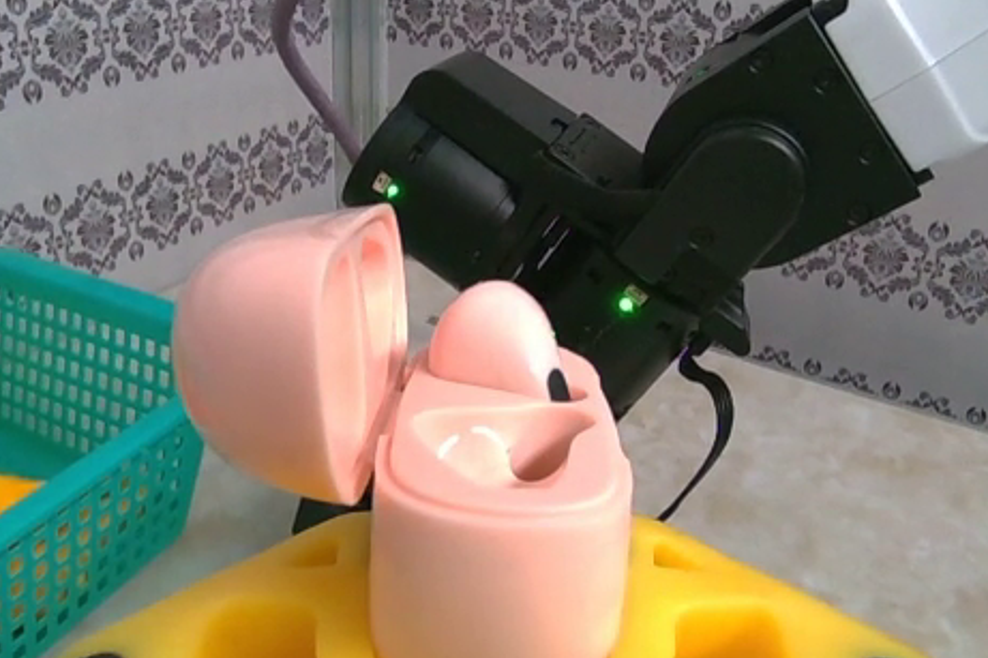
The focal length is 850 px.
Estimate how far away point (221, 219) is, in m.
0.710
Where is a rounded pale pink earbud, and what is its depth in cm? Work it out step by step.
Position in the image: (491, 339)
Edge pixels: (437, 323), (555, 346)
Apparent size = √((555 - 437)² + (346 - 323)²) = 120 px
Real size ≈ 1.2 cm
Distance = focal length × real size / apparent size = 850 × 1.2 / 120 = 8.5 cm
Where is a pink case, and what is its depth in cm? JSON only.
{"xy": [502, 521], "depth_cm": 5.7}
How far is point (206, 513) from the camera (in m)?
0.445
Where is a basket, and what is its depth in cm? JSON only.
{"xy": [73, 404], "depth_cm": 45.8}
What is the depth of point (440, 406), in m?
0.076
